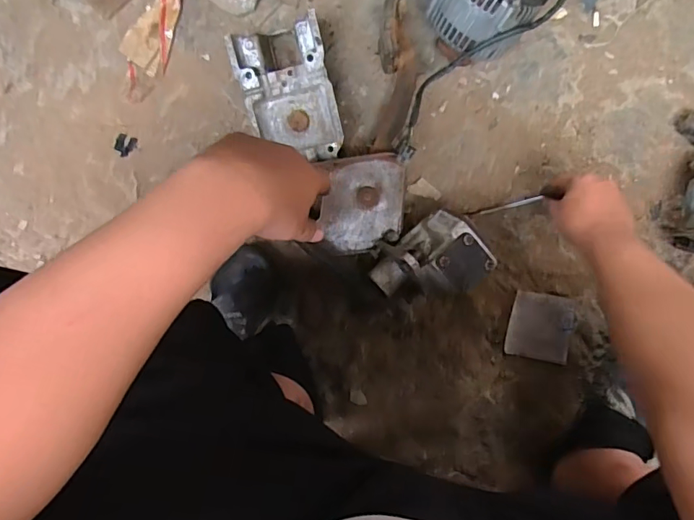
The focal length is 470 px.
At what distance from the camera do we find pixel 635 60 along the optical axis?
70.2 centimetres

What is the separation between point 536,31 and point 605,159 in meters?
0.218

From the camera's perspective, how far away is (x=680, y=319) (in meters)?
0.360

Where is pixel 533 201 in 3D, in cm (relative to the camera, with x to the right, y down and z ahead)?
(28.2, -8.8, 70.6)

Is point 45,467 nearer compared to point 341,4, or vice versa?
point 45,467

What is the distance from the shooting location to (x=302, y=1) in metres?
0.726

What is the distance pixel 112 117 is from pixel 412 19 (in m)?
0.494

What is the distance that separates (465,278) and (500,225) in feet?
0.568

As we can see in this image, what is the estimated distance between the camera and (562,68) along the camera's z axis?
0.702 m

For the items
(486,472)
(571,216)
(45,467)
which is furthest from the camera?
(486,472)

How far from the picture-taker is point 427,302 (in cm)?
73.4

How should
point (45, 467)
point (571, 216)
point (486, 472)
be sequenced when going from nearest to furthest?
point (45, 467), point (571, 216), point (486, 472)

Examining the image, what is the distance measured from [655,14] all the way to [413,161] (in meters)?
0.422

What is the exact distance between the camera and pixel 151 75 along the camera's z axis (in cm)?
74.8

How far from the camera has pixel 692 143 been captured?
683 mm

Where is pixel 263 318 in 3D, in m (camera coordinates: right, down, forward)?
(-0.121, 0.085, 0.689)

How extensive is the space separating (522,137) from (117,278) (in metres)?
0.637

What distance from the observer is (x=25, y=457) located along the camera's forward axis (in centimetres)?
23.2

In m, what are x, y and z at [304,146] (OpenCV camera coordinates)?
(-0.065, -0.175, 0.724)

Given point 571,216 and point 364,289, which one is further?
point 364,289

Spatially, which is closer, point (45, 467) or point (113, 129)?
point (45, 467)

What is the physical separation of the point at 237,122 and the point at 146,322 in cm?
54.5

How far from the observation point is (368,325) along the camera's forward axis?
74.1 cm
